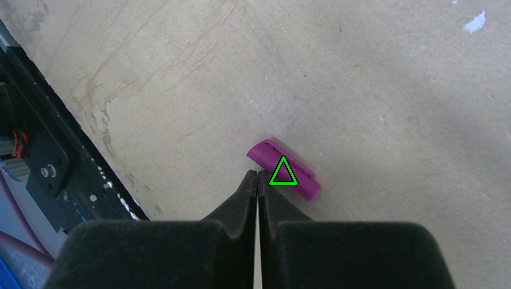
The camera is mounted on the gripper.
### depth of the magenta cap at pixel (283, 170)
The camera is 5.4 in from the magenta cap at pixel (283, 170).

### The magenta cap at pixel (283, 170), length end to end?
1.6 in or so.

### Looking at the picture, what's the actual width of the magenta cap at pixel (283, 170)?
I'd put it at 0.5 in.

